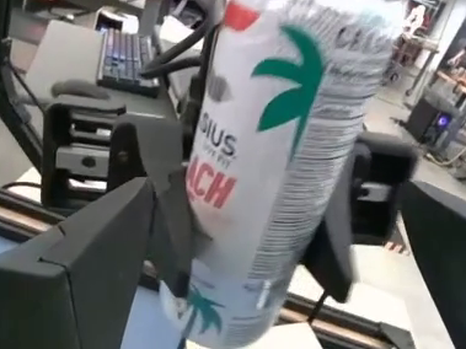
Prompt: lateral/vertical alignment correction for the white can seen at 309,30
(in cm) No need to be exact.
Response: Along its own axes, the gripper should go toward the white can seen at 309,30 by 0 centimetres to the right and 4 centimetres up.

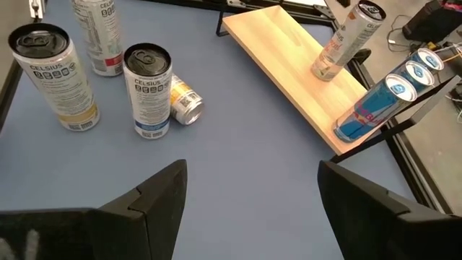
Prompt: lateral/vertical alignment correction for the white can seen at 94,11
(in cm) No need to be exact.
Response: Along its own axes, the gripper should go toward the white can seen at 94,11 by 20 centimetres to the left and 10 centimetres up.

